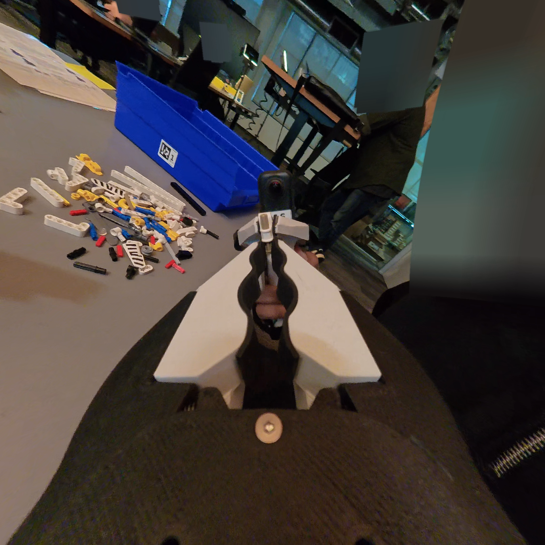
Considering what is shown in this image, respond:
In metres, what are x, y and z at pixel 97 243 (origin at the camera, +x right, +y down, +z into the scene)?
(-0.175, -0.029, 0.229)

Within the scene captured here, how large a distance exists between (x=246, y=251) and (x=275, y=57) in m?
6.69

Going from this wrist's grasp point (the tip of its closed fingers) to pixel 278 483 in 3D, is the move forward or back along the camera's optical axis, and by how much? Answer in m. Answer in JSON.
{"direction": "back", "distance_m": 0.110}

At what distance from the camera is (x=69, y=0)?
1520 millimetres

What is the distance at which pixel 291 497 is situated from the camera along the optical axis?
0.04 metres

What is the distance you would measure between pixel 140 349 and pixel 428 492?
7.8 cm

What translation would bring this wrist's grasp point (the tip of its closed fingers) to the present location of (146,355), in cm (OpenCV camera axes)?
(-3.9, 4.0, -8.3)

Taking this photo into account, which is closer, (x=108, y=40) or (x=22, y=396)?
(x=22, y=396)

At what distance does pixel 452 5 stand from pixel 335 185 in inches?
108.04

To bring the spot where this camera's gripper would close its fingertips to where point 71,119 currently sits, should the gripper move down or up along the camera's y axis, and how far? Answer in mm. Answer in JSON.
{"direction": "up", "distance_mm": 237}

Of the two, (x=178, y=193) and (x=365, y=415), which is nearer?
(x=365, y=415)

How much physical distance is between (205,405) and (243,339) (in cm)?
2.2

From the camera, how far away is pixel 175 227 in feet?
1.02

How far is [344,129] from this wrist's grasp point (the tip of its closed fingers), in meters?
1.61

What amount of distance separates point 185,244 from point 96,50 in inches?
107.40

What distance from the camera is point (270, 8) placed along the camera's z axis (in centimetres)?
464.7

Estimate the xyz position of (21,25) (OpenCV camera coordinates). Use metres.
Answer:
(-2.746, -2.699, 2.503)

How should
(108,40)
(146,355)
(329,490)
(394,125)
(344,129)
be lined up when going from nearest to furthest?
1. (329,490)
2. (146,355)
3. (344,129)
4. (394,125)
5. (108,40)

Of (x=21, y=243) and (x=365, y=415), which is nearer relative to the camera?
(x=365, y=415)

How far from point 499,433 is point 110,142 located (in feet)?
1.93

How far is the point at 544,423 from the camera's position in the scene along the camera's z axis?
0.441 ft

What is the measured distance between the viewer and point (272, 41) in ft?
15.99

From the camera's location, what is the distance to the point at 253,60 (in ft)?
10.41

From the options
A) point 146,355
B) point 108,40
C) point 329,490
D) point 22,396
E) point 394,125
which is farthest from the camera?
point 108,40

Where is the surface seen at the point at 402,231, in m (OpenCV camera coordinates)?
(2.716, -0.850, 4.772)

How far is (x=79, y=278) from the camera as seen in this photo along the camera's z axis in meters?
0.20

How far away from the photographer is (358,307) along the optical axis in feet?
0.29
